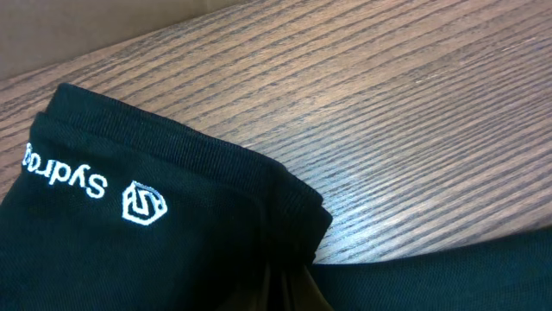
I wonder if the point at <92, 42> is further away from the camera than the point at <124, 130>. Yep.
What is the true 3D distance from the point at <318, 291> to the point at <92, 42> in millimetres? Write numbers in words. One hundred sixty-one millimetres.
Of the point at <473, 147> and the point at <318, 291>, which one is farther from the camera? The point at <473, 147>.
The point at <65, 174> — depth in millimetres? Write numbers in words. One hundred fifteen millimetres.
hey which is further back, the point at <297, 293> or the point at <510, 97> The point at <510, 97>.
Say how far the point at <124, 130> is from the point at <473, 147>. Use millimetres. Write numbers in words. One hundred fifty-one millimetres.
